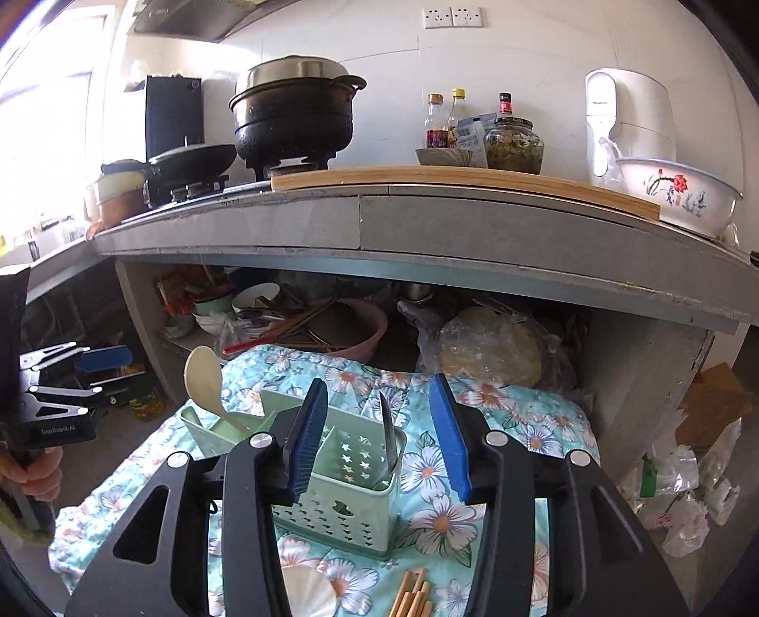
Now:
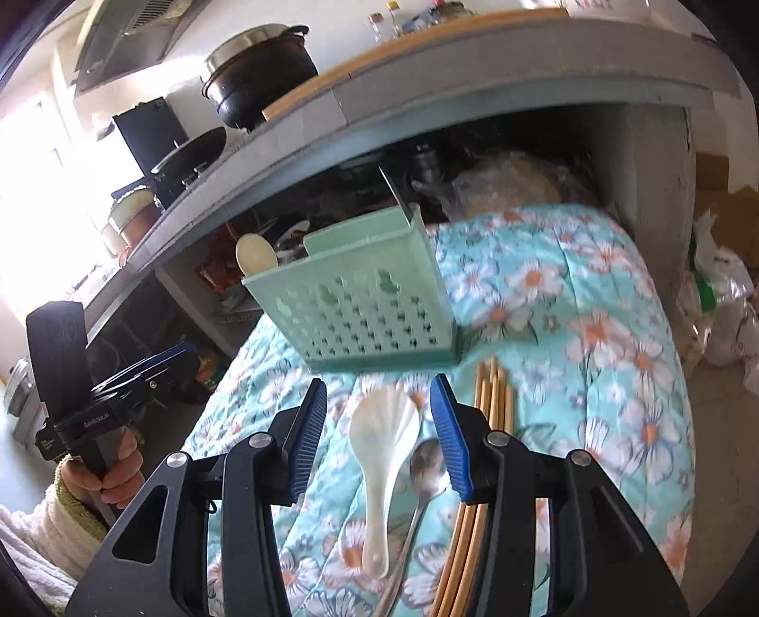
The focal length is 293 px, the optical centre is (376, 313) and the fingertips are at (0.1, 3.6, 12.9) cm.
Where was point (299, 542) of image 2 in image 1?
out of view
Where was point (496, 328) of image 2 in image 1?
[435, 537]
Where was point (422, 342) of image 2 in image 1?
[357, 540]
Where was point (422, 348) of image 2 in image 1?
[356, 543]
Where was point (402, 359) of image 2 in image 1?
[331, 540]
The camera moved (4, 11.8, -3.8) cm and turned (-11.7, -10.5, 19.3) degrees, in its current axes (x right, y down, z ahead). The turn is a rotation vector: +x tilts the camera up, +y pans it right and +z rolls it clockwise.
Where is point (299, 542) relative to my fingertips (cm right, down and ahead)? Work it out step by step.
Same point in image 1: out of view, so can't triangulate
Estimated depth: about 19.1 cm
Right of the camera: about -6.7 cm
Down from the camera: about 20.0 cm
Offset = (right, down, depth) - fingertips = (-6.7, 20.0, 19.1) - (0.1, 3.6, 12.9) = (-6.8, 16.4, 6.2) cm
Is that point where the fingertips would close? no
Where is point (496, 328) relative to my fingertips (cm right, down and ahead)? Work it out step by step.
Same point in image 1: (435, 537)
Lens distortion: too large to triangulate
Estimated depth: about 26.5 cm
Right of the camera: about 11.6 cm
Down from the camera: about 1.4 cm
Offset = (right, down, depth) - fingertips = (11.6, 1.4, 26.5) - (0.1, 3.6, 12.9) = (11.5, -2.2, 13.6) cm
Is that point where the fingertips would close? no
